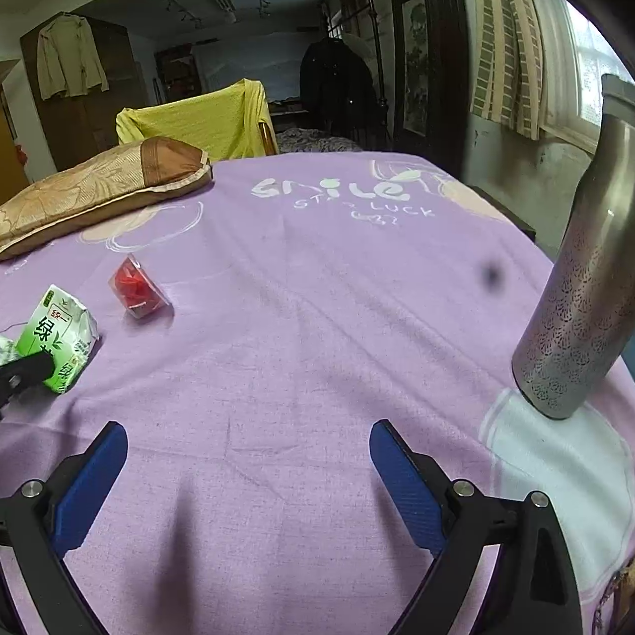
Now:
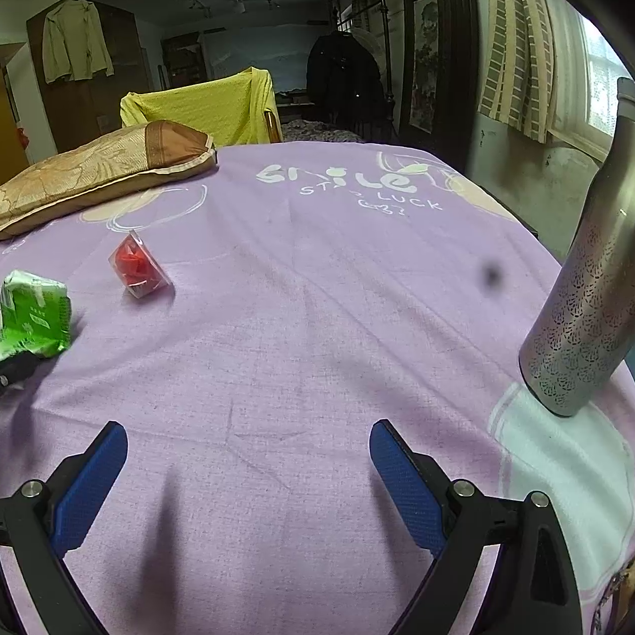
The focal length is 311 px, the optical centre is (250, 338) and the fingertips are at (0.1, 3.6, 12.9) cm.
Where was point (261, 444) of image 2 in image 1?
[257, 458]
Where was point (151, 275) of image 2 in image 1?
[150, 297]
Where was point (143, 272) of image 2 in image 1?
[142, 294]
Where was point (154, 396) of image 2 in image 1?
[156, 414]
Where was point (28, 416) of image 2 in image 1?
[38, 435]
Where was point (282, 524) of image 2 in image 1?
[278, 533]
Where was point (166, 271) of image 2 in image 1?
[164, 291]
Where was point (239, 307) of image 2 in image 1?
[235, 326]
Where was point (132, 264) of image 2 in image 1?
[131, 286]
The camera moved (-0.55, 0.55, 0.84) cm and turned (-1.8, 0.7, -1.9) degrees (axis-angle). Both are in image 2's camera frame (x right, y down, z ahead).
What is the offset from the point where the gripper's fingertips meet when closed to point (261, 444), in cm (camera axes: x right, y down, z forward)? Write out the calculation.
Match in image 1: (257, 458)
Lens distortion: small
Corrected for the turn = (257, 458) rotated by (1.8, -0.7, 1.9) degrees = (249, 447)
Shift in x = 249 − 261 = -12 px
Pixels from centre = 249 − 250 = -1 px
Depth = (focal length × move right − pixels from centre × move ahead) ÷ shift = (311 × (-0.55) − (-1) × 0.84) ÷ (-12) = (-171.05 − (-0.84)) ÷ (-12) = -170.21 ÷ (-12) = 14.2 cm
Right of the camera ≈ 0.5 cm
Down from the camera ≈ 5.1 cm
From the fingertips = (right, down, depth) − fingertips = (0.5, 5.1, 14.2) − (0.1, 3.6, 12.9) = (0.4, 1.5, 1.3) cm
Between the fingers? maybe
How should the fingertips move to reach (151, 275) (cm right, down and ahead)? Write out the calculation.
Match in image 1: (150, 297)
Lens distortion: small
Corrected for the turn = (150, 297) rotated by (1.8, -0.7, 1.9) degrees = (147, 283)
Shift in y = 283 − 275 = 8 px, too small to triangulate
Estimated depth ≈ 22.3 cm
Right of the camera ≈ -7.4 cm
Down from the camera ≈ -4.7 cm
From the fingertips = (right, down, depth) − fingertips = (-7.4, -4.7, 22.3) − (0.1, 3.6, 12.9) = (-7.5, -8.3, 9.4) cm
Between the fingers? no
